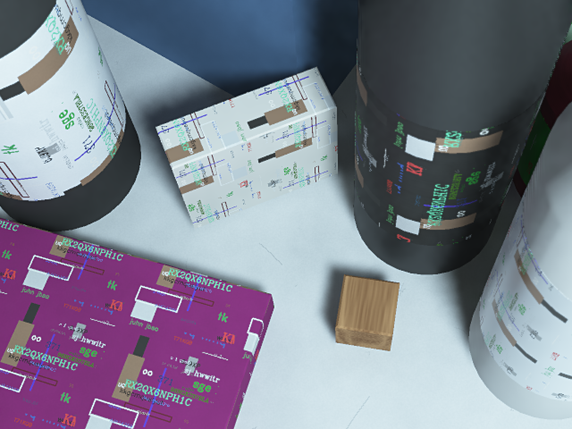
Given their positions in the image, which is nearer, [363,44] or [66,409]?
[363,44]

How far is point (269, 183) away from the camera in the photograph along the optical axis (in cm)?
47.0

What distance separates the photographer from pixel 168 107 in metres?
0.517

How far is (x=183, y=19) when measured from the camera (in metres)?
0.474

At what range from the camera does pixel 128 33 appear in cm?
53.5

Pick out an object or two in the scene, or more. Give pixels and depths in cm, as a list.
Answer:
- block (366, 312): 42.9 cm
- box (253, 147): 43.0 cm

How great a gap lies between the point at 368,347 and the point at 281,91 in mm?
136

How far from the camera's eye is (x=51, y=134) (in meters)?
0.405

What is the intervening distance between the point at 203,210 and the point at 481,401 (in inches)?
6.76

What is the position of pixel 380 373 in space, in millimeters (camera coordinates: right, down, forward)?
(47, 80, 444)

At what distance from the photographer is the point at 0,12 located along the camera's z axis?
13.04 inches

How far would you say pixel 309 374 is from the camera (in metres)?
0.446

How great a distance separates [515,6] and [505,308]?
131 mm

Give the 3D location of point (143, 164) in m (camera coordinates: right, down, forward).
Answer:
(-0.081, -0.028, 0.502)

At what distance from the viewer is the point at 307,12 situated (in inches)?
16.47

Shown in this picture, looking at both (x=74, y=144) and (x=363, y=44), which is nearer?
(x=363, y=44)

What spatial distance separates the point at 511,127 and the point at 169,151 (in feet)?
0.544
